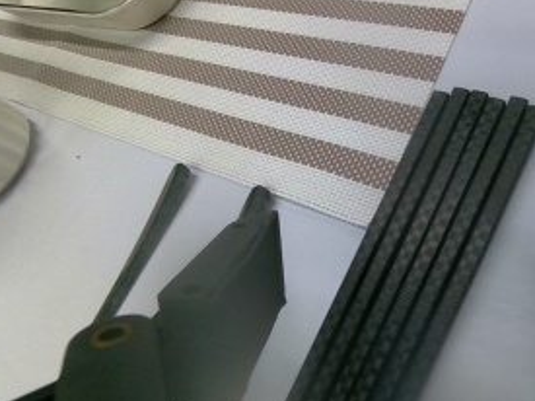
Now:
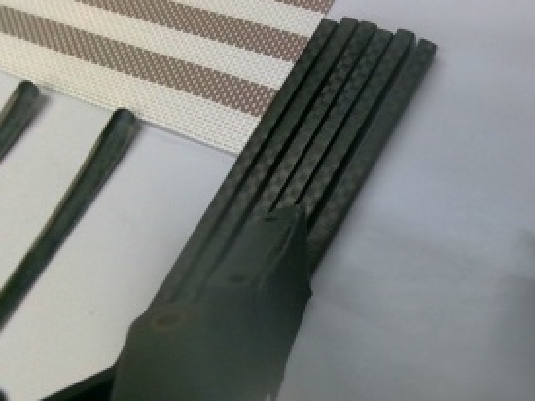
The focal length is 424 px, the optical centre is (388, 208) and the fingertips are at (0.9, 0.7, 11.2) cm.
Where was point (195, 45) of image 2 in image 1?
[316, 121]
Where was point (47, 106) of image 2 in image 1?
[196, 184]
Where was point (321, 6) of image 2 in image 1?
[430, 75]
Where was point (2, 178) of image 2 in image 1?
[165, 249]
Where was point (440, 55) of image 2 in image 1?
out of view
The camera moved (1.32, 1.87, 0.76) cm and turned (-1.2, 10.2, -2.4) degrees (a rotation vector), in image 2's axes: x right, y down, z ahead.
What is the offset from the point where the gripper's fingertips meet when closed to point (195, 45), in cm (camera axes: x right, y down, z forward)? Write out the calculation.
Same point in image 1: (316, 121)
Lens distortion: small
Corrected for the turn = (316, 121) rotated by (1.2, -10.2, 2.4) degrees = (239, 103)
Shift in y = 103 - 45 = 58 px
Pixels from centre = 103 - 208 = -105 px
Depth = (focal length · move down - pixels from centre · move ahead) / shift = (424 · 1.87 - (-105) · 0.76) / 58 = (792.88 - (-79.8)) / 58 = 872.68 / 58 = 15.0 cm
Right of the camera = (x - centre x) · depth / focal length = (195 - 388) · 15.0 / 424 = -6.8 cm
Down from the camera = (y - centre y) · depth / focal length = (45 - 208) · 15.0 / 424 = -5.8 cm
From the fingertips = (right, down, depth) - fingertips = (-6.8, -5.8, 15.0) - (0.9, 0.7, 11.2) = (-7.7, -6.5, 3.8) cm
Between the fingers? no
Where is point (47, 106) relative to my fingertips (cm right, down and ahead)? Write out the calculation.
Same point in image 1: (196, 184)
Lens distortion: small
Corrected for the turn = (196, 184) rotated by (1.2, -10.2, 2.4) degrees = (97, 161)
Shift in y = 161 - 106 = 55 px
Pixels from centre = 161 - 208 = -47 px
Depth = (focal length · move down - pixels from centre · move ahead) / shift = (424 · 1.87 - (-47) · 0.76) / 55 = (792.88 - (-35.72)) / 55 = 828.6 / 55 = 15.1 cm
Right of the camera ≈ -12.3 cm
Down from the camera ≈ -3.7 cm
From the fingertips = (right, down, depth) - fingertips = (-12.3, -3.7, 15.1) - (0.9, 0.7, 11.2) = (-13.2, -4.4, 3.9) cm
Between the fingers? no
